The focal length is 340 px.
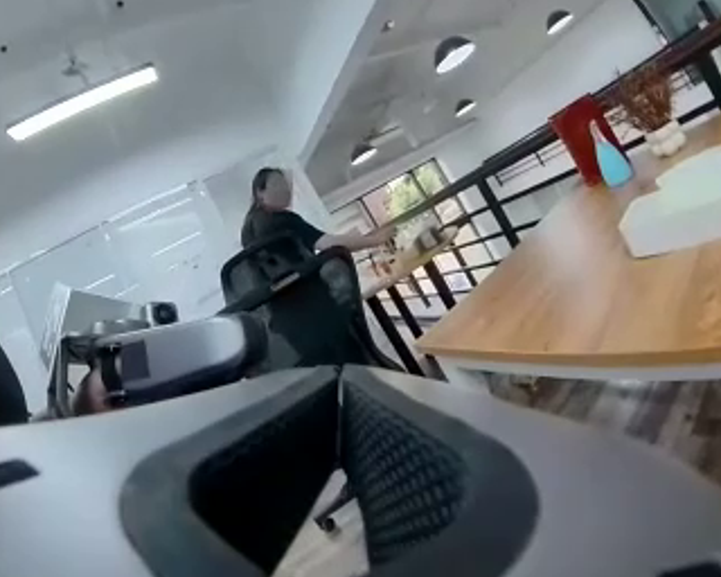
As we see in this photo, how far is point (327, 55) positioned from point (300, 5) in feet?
1.731

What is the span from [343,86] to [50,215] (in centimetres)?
318.8

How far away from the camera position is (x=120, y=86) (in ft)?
6.153

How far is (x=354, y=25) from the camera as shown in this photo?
1.788m

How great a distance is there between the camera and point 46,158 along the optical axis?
2582 millimetres

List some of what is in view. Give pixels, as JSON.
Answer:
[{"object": "tissue holder", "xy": [690, 212]}]

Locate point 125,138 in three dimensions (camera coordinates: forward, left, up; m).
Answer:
(2.906, 2.535, 1.489)

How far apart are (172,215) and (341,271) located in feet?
9.097

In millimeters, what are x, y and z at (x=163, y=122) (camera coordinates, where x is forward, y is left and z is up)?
(3059, 2176, 1726)

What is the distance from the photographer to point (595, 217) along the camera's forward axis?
0.773 meters

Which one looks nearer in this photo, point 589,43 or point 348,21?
point 348,21

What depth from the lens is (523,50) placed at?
5035 mm

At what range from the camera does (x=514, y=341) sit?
55.6 cm

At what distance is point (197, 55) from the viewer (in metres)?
2.740

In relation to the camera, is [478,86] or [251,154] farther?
[478,86]

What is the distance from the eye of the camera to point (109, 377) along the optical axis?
0.179 m

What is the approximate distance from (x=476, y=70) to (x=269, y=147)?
4483 mm

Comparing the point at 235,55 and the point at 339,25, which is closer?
the point at 339,25
